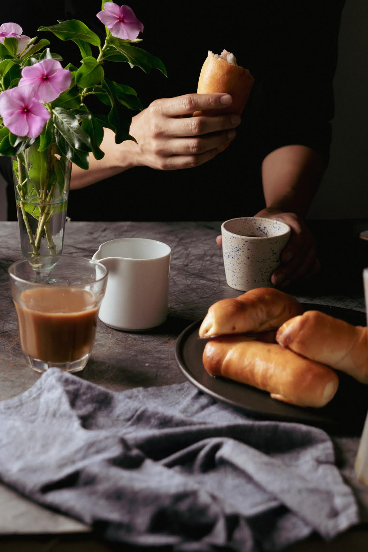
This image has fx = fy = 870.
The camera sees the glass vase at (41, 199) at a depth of 864 mm.
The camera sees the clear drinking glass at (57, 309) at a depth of 776 mm.
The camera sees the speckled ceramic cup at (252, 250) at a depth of 955 mm.
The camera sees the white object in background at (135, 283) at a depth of 856 mm.
